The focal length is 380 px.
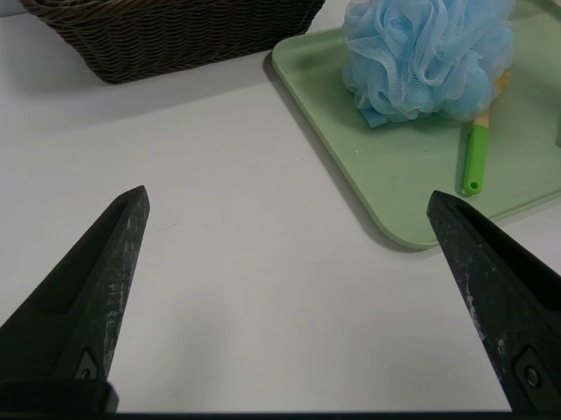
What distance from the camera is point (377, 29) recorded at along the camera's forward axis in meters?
0.308

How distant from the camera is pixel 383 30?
305 mm

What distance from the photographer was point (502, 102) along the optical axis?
1.275 feet

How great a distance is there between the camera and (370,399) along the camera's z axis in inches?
9.10

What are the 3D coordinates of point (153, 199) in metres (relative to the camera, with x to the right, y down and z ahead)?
(-0.102, -0.008, 0.297)

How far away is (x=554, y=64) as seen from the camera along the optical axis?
42.9cm

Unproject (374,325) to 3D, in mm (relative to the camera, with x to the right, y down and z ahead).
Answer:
(63, 78, 257)

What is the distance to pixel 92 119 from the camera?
338 millimetres

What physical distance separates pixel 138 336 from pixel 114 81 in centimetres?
25.4

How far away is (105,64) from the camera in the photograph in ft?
1.104

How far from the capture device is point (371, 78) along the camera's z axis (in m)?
0.326

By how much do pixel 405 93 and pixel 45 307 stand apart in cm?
30.7

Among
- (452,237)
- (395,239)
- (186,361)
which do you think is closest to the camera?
(452,237)

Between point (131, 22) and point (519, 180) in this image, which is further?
point (519, 180)

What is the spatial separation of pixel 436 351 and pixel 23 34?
1.656ft

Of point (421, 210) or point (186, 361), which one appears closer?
point (186, 361)

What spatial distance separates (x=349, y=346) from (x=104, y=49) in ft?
1.024

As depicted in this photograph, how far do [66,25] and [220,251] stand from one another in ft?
0.686

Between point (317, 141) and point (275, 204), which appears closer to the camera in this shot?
point (275, 204)

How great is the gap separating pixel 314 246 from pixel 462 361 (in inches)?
4.81

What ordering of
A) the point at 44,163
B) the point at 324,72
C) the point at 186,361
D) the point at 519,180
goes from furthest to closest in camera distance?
the point at 324,72
the point at 519,180
the point at 44,163
the point at 186,361

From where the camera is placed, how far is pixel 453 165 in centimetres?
33.8

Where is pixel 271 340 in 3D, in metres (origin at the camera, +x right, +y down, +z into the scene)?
(-0.006, 0.086, 0.245)
